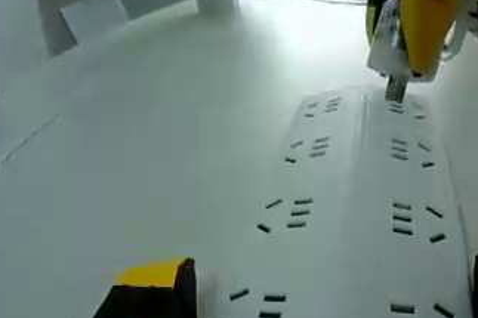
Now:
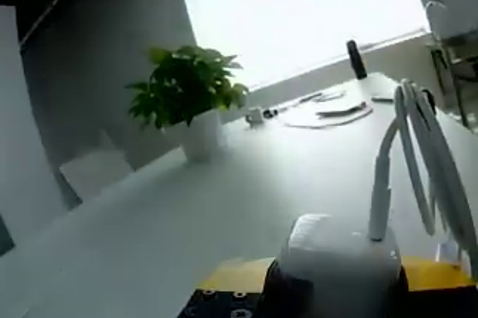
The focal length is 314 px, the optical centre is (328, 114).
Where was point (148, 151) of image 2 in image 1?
[143, 6]
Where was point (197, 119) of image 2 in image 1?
out of view
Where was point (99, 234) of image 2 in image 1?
[113, 62]
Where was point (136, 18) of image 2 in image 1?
out of view
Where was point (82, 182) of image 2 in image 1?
[81, 26]
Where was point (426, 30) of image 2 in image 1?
out of view
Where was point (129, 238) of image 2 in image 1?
[151, 62]
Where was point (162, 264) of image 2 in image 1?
[195, 77]
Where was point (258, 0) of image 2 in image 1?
out of view
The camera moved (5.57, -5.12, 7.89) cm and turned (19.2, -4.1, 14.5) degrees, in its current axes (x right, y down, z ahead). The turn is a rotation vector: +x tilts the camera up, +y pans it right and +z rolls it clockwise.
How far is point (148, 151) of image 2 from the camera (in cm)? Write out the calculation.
Match in image 1: (143, 6)
Lens distortion: too large to triangulate
Estimated depth ~ 244.6 cm
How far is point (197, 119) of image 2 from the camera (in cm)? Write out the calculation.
Match in image 1: out of view, so can't triangulate
Estimated depth ~ 79.5 cm
